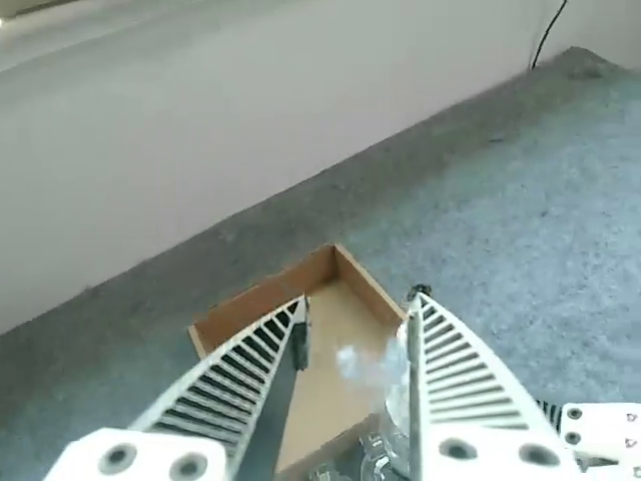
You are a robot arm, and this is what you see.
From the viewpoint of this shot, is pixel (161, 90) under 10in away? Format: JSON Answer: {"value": false}
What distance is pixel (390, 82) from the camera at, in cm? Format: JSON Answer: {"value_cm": 54.6}
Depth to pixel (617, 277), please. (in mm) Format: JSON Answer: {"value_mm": 397}
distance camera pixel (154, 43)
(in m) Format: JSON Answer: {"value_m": 0.388}
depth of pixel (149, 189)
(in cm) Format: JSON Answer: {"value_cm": 46.6}
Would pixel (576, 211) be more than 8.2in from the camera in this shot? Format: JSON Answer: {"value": true}
